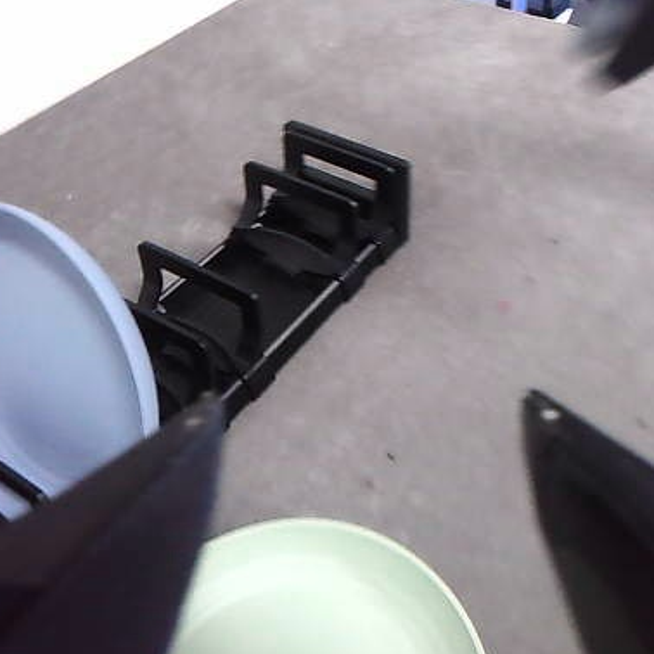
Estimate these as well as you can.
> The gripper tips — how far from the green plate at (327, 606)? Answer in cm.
Approximately 34.4 centimetres
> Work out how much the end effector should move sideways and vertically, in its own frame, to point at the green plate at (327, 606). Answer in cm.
Left by 2.6 centimetres; down by 25.4 centimetres
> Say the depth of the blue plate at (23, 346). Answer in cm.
Approximately 44.9 centimetres
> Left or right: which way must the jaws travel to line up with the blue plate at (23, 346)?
Left
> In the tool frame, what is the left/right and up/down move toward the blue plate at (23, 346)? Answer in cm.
Left by 20.0 centimetres; down by 13.2 centimetres
